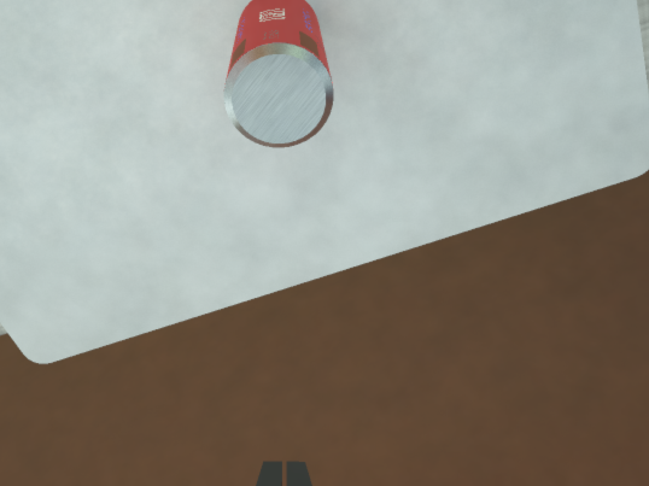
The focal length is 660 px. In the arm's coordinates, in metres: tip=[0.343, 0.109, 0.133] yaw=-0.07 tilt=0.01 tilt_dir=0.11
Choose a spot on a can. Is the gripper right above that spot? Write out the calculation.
Can: at (279, 72)
Going straight down, the gripper lands at: (280, 101)
Gap right in the picture ≈ -0.001 m
Gap up in the picture ≈ 0.014 m
Picture right, in the arm's axes = (cos(yaw), sin(yaw)) = (cos(-0.07), sin(-0.07)) = (0.998, -0.070)
Picture up, in the arm's axes = (-sin(yaw), cos(yaw)) = (0.070, 0.998)
Move = gap right × picture right + gap up × picture up = -0.001 × (0.998, -0.070) + 0.014 × (0.070, 0.998) = (0.000, 0.014) m
New position = tip + move = (0.343, 0.109) + (0.000, 0.014) = (0.343, 0.123) m
Distance to move = √(0.000² + 0.014²) = 0.014 m
Lined up (within 0.02 m)? 0.014 < 0.02, so yes
